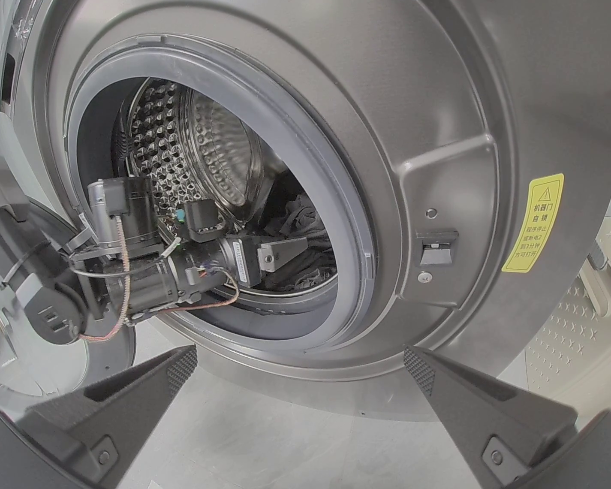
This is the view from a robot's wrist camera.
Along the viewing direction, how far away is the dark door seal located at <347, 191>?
0.100 m

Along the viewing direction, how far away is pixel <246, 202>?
0.493 m

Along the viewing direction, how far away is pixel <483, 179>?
0.077 m

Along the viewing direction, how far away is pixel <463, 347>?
0.149 m

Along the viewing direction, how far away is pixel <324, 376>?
0.264 m

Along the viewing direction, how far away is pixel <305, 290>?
0.286 m

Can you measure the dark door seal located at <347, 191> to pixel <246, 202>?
0.428 m

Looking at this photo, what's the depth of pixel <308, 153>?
0.093 m

